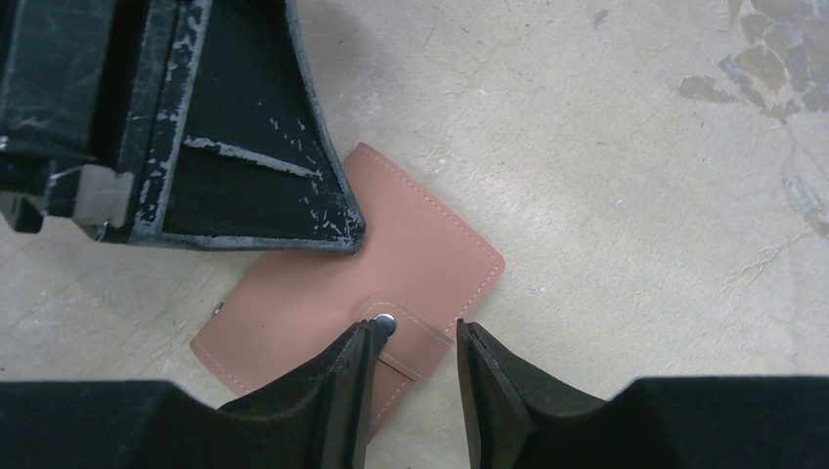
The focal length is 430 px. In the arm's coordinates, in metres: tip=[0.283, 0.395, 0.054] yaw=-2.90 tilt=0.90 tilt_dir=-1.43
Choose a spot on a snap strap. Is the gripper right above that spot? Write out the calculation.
Snap strap: at (415, 357)
Going straight down, the gripper lands at: (409, 339)
Offset right in the picture: about 0.002 m
Offset up in the picture: about -0.007 m
Picture right, in the arm's axes = (cos(yaw), sin(yaw)) = (cos(-2.90), sin(-2.90)) = (-0.971, -0.239)
Picture up, in the arm's axes = (-sin(yaw), cos(yaw)) = (0.239, -0.971)
Move = offset right * picture right + offset up * picture up = 0.002 * (-0.971, -0.239) + (-0.007) * (0.239, -0.971) = (-0.004, 0.006) m
Goal = tip + move = (0.283, 0.395) + (-0.004, 0.006) = (0.279, 0.401) m
Distance to move = sqrt((-0.004)^2 + 0.006^2) = 0.007 m
Lined up (within 0.02 m)? 0.007 < 0.02, so yes
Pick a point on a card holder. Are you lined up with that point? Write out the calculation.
Card holder: at (430, 244)
Going straight down, the gripper lands at: (409, 339)
Offset right in the picture: about 0.009 m
Offset up in the picture: about 0.037 m
Picture right, in the arm's axes = (cos(yaw), sin(yaw)) = (cos(-2.90), sin(-2.90)) = (-0.971, -0.239)
Picture up, in the arm's axes = (-sin(yaw), cos(yaw)) = (0.239, -0.971)
Move = offset right * picture right + offset up * picture up = 0.009 * (-0.971, -0.239) + 0.037 * (0.239, -0.971) = (0.000, -0.038) m
Goal = tip + move = (0.283, 0.395) + (0.000, -0.038) = (0.283, 0.357) m
Distance to move = sqrt(0.000^2 + (-0.038)^2) = 0.038 m
Lined up (within 0.02 m)? 0.038 >= 0.02, so no
